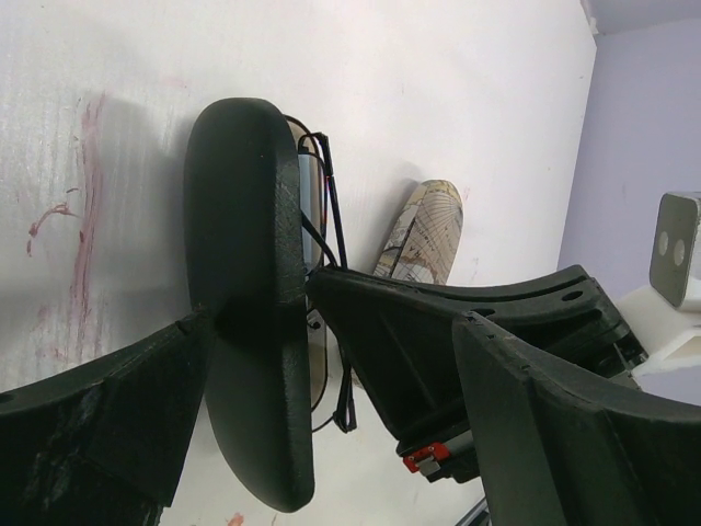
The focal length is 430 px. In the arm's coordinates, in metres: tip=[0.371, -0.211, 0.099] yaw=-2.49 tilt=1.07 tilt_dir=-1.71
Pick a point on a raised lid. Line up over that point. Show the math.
Raised lid: pixel (246, 296)
Spot straight below the gripper: (201, 286)
Offset right in the picture ≈ -0.023 m, after correcting for the viewing angle (in raw pixels, the point is right of the landing spot)
Offset up in the picture ≈ 0.011 m, after correcting for the viewing angle (in raw pixels, the point is below the landing spot)
Picture right, in the arm's axes = (cos(yaw), sin(yaw)) = (cos(-2.49), sin(-2.49)) = (-0.795, -0.606)
Picture up, in the arm's axes = (-sin(yaw), cos(yaw)) = (0.606, -0.795)
Move = offset right × picture right + offset up × picture up = -0.023 × (-0.795, -0.606) + 0.011 × (0.606, -0.795) = (0.025, 0.005) m
Target = tip + move = (0.371, -0.211) + (0.025, 0.005) = (0.396, -0.206) m
Length of the move = √(0.025² + 0.005²) = 0.025 m
Lined up before the move (within 0.02 m)? 0.025 ≥ 0.02, so no
